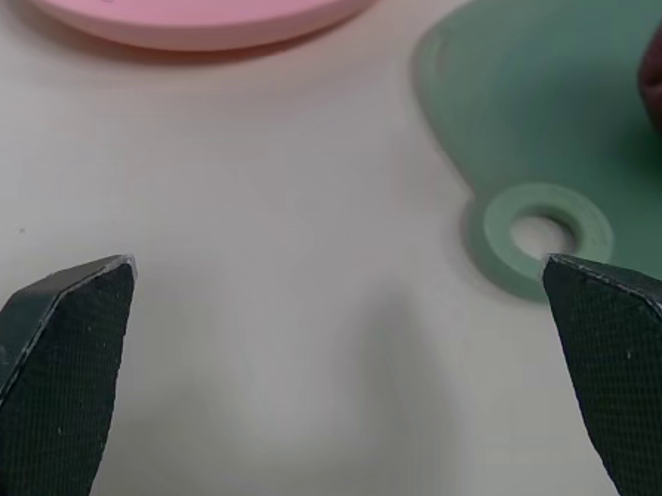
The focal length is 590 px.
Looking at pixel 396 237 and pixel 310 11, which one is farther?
pixel 310 11

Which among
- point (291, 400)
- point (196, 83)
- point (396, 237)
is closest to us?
point (291, 400)

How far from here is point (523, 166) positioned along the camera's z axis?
0.182 m

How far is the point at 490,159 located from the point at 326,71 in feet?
0.231

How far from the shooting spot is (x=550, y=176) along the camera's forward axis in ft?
0.588

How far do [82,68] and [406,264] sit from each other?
14.6 centimetres

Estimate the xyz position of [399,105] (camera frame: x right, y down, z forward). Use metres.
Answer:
(0.023, -0.050, 0.204)

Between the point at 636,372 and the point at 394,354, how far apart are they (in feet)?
0.243

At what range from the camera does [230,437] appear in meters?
0.131

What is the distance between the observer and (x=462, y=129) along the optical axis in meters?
0.193

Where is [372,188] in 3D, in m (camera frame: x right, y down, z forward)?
(0.013, -0.018, 0.181)

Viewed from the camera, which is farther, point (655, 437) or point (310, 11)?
point (310, 11)

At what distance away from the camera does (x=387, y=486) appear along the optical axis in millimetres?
129

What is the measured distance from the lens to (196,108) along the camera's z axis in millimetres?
202

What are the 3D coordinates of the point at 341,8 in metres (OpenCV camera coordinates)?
(0.004, -0.092, 0.220)

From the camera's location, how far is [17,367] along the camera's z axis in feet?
0.202

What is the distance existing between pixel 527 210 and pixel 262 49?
11.7cm

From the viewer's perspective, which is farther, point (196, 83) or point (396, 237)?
point (196, 83)

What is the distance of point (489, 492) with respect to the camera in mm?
127

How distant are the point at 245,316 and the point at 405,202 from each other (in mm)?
61

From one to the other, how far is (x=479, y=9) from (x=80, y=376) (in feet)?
0.697

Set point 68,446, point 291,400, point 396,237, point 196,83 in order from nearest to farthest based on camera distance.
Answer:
point 68,446 → point 291,400 → point 396,237 → point 196,83

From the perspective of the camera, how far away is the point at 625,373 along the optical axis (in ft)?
0.264
